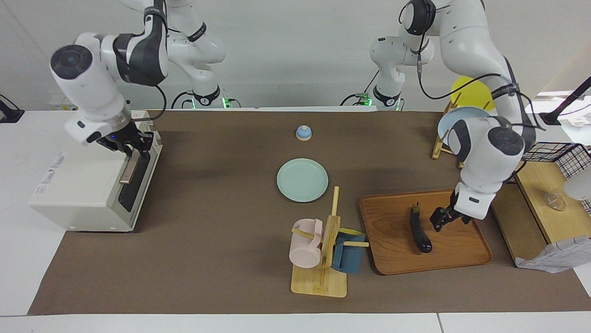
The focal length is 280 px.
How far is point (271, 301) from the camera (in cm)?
79.8
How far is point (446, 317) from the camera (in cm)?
78.4
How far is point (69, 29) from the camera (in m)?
1.526
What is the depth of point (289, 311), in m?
0.784
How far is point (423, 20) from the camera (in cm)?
78.5
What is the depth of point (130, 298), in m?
0.800
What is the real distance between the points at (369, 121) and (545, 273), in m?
0.765
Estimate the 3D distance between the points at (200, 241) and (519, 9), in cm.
197.2
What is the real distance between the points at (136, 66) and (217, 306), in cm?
63.8
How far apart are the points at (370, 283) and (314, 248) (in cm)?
27.6
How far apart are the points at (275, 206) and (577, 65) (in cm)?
238.1
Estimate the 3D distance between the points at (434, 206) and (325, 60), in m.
1.151
